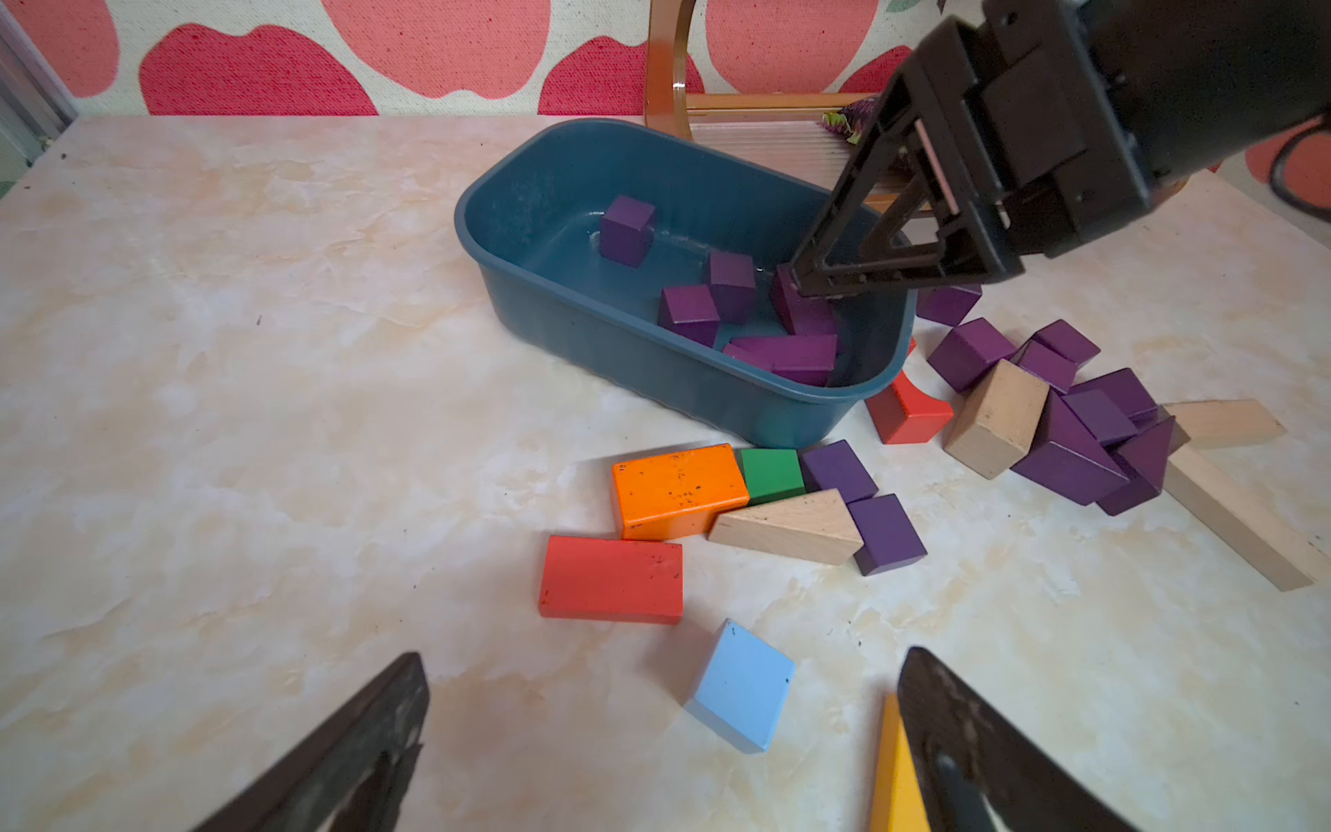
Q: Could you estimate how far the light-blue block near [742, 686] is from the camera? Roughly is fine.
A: 168mm
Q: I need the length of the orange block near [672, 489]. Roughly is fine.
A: 59mm
